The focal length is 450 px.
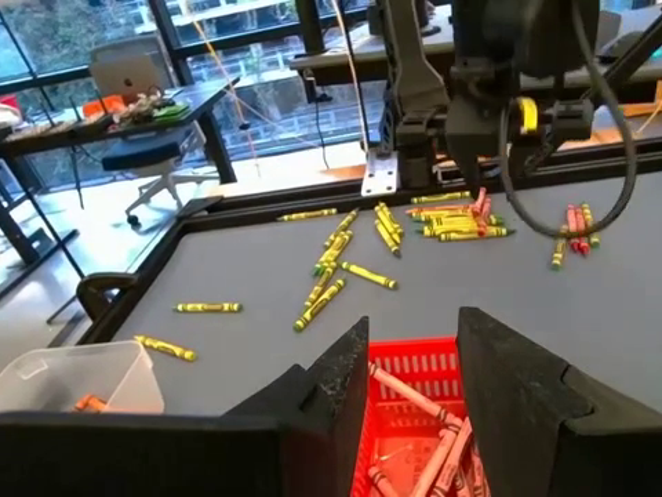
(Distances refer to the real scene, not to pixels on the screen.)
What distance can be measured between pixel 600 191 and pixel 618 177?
1.88 inches

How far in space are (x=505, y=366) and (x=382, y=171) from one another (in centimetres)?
64.2

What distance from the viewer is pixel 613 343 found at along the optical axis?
35.8cm

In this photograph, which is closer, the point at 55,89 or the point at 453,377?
the point at 453,377

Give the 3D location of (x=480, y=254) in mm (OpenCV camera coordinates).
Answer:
(171, 7, 498)

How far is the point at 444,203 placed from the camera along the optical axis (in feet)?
2.000

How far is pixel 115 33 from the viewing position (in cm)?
320.5

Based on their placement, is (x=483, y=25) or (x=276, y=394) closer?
(x=276, y=394)

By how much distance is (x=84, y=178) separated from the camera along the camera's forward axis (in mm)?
3554

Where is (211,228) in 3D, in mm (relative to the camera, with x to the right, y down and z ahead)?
(-181, -30, 699)

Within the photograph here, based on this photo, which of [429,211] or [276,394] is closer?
[276,394]

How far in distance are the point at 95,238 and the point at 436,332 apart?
9.859ft

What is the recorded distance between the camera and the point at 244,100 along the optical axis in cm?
335.1

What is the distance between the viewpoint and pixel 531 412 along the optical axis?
0.063 m

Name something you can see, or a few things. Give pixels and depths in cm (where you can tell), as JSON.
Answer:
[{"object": "clear tray", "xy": [62, 380]}, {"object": "red tray", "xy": [417, 413], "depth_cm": 33.0}]

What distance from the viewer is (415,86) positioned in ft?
1.818

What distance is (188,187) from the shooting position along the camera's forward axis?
317.4 cm

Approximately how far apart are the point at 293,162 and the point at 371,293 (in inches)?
105.83
